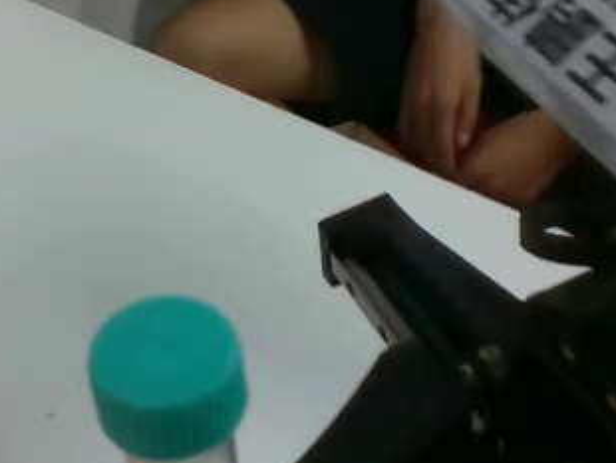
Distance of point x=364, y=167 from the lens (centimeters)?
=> Maybe 73.8 cm.
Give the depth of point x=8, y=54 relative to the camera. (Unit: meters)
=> 0.730 m or so.
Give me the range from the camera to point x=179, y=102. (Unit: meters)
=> Roughly 0.740 m from the viewpoint.
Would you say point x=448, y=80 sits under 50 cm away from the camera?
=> nope
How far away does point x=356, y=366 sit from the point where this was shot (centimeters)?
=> Close to 59.5 cm.
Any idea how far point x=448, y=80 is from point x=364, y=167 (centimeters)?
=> ~47.0 cm
